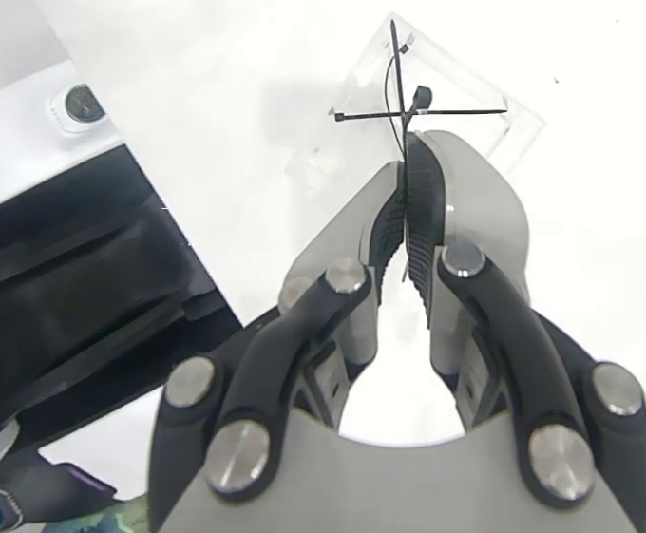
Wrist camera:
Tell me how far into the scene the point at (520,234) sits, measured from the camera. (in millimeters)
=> Roughly 95 mm from the viewpoint.
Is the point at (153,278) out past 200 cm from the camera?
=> no
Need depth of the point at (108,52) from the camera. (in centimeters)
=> Estimated at 24.2 cm.
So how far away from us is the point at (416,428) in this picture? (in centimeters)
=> Approximately 29.1 cm.
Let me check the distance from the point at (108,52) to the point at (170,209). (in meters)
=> Roughly 0.095 m in a straight line.
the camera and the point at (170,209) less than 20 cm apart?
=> no
